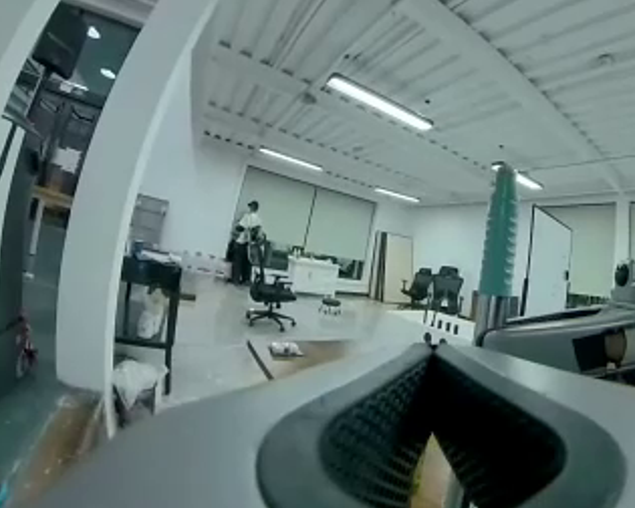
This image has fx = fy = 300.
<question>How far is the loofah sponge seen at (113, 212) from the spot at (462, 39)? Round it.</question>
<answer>I don't see the loofah sponge anywhere in the frame.</answer>
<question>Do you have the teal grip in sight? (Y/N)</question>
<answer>Y</answer>
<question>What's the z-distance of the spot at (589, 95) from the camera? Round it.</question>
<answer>Around 1.7 m.</answer>
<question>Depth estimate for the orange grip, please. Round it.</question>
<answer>There isn't an orange grip in this view.</answer>
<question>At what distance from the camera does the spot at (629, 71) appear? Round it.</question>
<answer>About 1.2 m from the camera.</answer>
